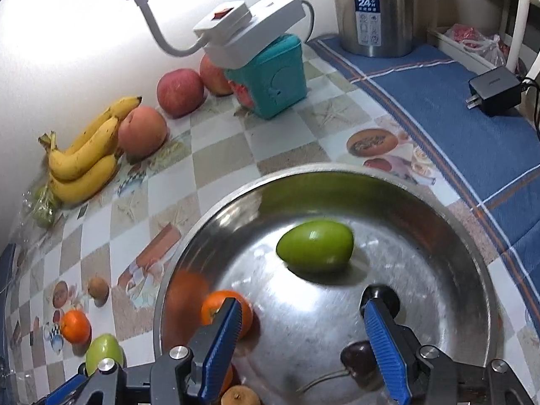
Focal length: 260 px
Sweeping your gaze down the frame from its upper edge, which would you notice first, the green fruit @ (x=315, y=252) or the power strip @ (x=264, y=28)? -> The power strip.
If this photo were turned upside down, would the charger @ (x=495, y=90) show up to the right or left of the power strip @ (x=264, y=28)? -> Left.
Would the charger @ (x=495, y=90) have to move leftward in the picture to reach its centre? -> Yes.
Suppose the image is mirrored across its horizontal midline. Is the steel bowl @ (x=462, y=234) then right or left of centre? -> Right.
